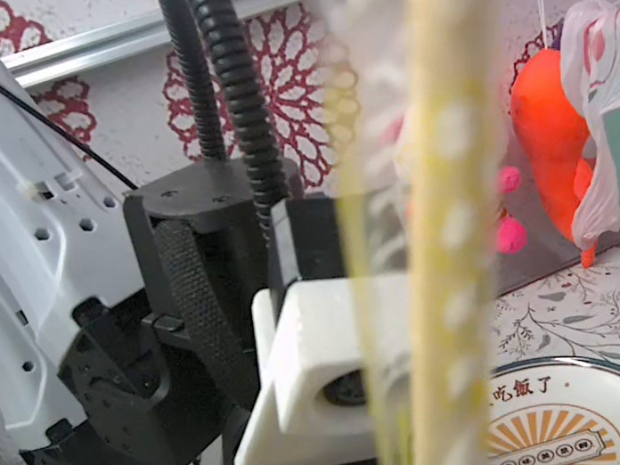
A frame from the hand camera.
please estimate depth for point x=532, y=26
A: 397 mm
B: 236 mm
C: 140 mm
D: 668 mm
D: 668 mm
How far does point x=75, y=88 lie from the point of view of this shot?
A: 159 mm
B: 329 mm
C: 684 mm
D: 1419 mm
C: 684 mm
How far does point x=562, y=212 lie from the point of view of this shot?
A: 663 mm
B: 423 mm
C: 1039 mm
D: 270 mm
A: 663 mm
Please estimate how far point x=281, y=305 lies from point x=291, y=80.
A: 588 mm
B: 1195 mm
A: 588 mm
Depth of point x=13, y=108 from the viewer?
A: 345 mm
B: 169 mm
A: 345 mm
